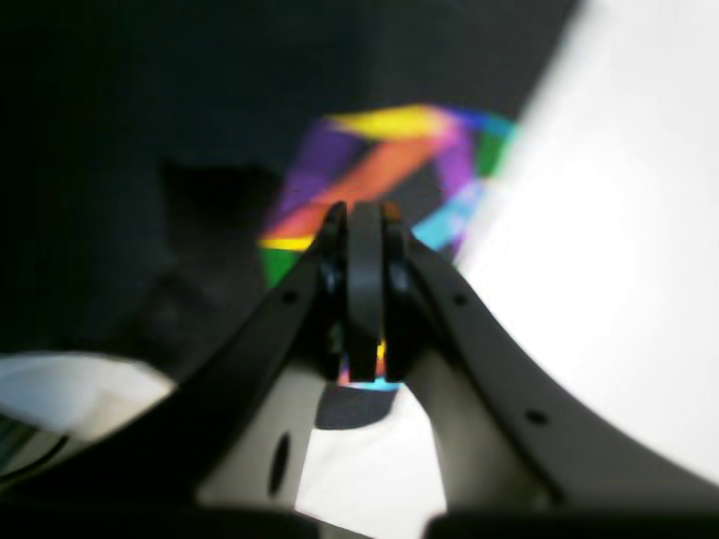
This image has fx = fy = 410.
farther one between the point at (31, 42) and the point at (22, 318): The point at (22, 318).
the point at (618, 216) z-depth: 20.8 cm.
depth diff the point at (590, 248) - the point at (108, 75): 4.7 cm.
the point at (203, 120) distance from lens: 17.5 cm.
